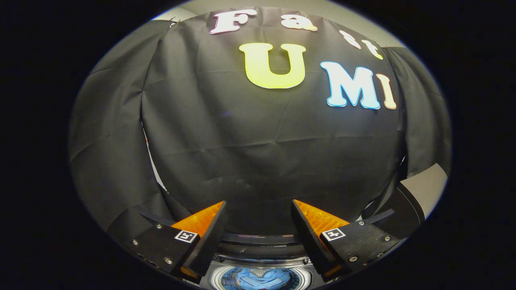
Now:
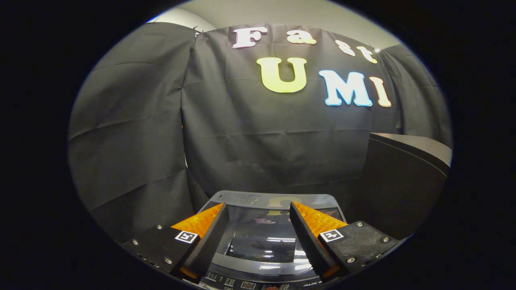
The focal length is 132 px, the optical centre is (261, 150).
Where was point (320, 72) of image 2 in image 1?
[322, 64]
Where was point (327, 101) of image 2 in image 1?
[329, 101]
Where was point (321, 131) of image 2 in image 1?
[320, 139]
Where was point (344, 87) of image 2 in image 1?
[350, 84]
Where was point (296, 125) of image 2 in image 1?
[289, 133]
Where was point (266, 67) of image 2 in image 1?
[251, 54]
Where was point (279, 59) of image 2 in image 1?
[270, 45]
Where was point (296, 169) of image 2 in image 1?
[288, 183]
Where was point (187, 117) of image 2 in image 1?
[151, 128]
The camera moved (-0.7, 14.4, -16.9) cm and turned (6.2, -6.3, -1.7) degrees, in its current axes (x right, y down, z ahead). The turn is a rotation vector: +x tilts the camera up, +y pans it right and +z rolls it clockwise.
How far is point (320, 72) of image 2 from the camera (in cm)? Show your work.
In image 1: (322, 64)
Lens distortion: too large to triangulate
Depth ≈ 67.5 cm
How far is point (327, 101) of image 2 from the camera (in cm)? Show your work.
In image 1: (329, 101)
Lens distortion: too large to triangulate
Depth ≈ 71.4 cm
